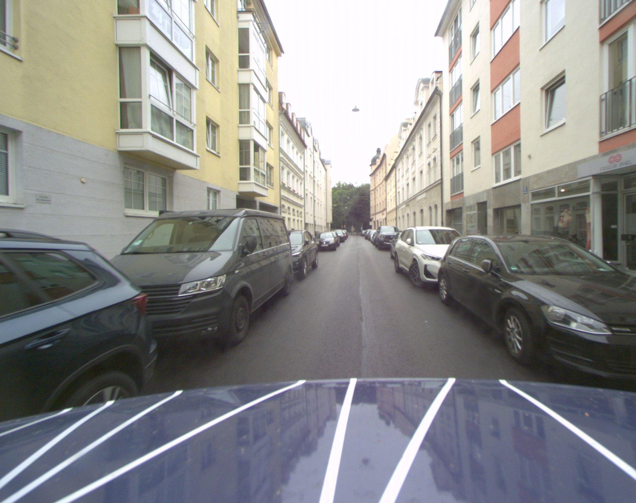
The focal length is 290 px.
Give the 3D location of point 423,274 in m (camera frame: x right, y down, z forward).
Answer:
(2.60, 0.55, 6.83)

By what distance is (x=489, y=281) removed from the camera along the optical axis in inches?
146

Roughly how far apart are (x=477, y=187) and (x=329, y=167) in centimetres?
4352

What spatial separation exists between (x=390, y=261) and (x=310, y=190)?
2414 centimetres

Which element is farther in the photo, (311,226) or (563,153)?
(311,226)

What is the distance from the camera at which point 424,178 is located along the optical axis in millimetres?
24053

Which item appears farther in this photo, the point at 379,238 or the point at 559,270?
the point at 379,238

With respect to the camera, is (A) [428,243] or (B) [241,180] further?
(B) [241,180]

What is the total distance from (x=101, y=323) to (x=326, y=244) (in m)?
19.9

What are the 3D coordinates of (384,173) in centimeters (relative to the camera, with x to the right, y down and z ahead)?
(1428, -1642, 5901)

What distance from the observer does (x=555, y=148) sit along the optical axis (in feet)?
24.8

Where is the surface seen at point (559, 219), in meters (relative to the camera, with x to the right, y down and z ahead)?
(7.74, -0.99, 8.35)

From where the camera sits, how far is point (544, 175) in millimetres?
8099

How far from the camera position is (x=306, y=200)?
110ft

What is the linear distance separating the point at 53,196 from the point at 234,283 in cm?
440

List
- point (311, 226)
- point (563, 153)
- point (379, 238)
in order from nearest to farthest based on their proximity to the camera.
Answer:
point (563, 153), point (379, 238), point (311, 226)

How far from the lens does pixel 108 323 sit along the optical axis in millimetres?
2323

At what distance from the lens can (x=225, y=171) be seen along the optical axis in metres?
13.0

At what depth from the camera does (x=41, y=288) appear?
80.1 inches

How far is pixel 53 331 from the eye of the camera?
6.40ft

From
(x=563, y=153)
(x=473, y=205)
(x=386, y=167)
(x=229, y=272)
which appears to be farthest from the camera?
(x=386, y=167)

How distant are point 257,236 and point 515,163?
993 centimetres

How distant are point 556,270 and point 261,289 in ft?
16.3
